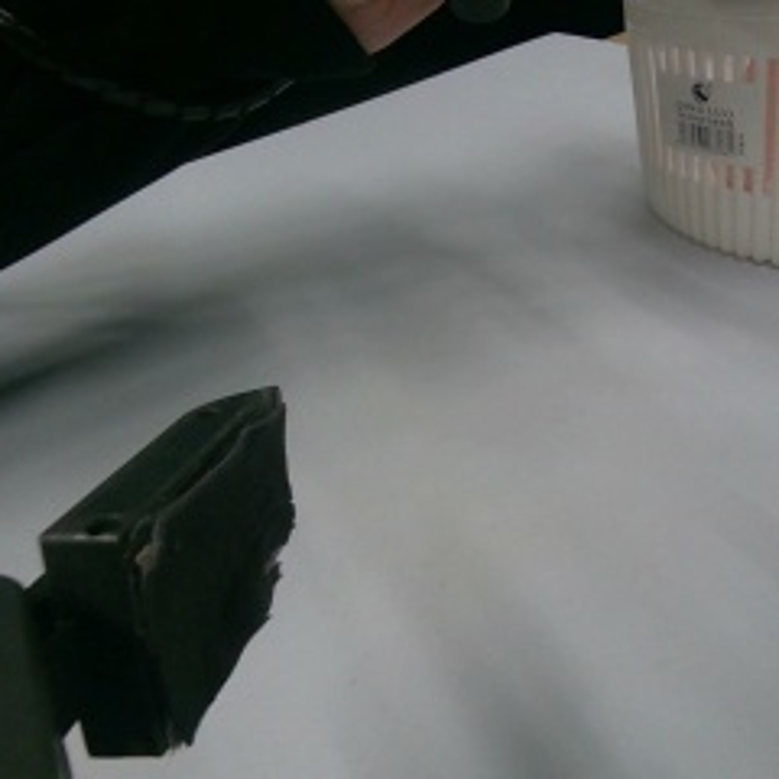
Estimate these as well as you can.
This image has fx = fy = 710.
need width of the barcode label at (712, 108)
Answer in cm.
2.6
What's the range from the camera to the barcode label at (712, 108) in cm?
25.7
